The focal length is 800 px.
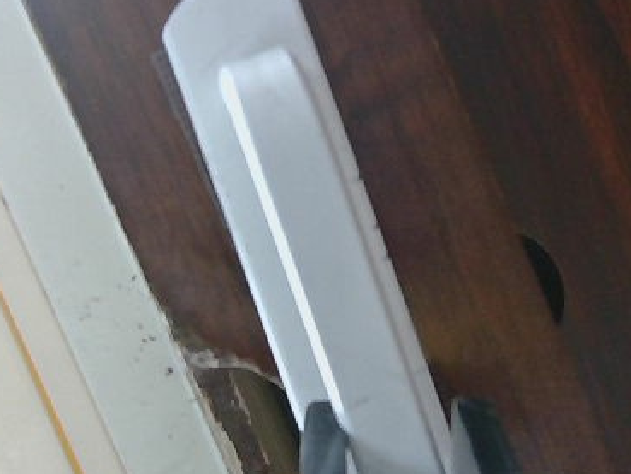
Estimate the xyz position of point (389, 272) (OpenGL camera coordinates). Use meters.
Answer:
(0.014, -0.007, -0.151)

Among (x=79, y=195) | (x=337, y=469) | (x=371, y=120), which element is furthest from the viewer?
(x=79, y=195)

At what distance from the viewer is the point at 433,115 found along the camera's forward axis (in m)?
0.18

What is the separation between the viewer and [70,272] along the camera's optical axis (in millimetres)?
231

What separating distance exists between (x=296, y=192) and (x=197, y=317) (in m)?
0.05

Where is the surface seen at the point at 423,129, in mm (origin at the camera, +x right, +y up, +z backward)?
(24, 24, -178)

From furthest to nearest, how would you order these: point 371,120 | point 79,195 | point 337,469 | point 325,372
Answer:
point 79,195
point 371,120
point 325,372
point 337,469

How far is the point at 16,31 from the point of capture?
9.04 inches

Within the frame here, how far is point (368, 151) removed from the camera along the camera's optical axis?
0.582ft

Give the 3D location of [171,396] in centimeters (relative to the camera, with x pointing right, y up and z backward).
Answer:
(-4.1, -4.6, -23.2)

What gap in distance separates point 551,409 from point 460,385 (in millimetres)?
21

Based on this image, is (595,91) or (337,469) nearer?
(337,469)

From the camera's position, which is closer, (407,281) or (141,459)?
(407,281)

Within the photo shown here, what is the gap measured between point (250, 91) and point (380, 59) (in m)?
0.04

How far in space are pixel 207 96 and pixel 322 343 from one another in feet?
0.17

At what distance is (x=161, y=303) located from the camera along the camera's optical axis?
176 millimetres

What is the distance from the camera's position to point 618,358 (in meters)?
0.23

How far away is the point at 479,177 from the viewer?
0.18m

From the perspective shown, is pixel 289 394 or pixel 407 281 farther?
pixel 407 281

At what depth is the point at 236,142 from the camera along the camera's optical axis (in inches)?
5.98

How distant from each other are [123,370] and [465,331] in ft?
0.35

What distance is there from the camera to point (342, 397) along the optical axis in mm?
144

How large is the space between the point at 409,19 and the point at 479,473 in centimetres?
10.1
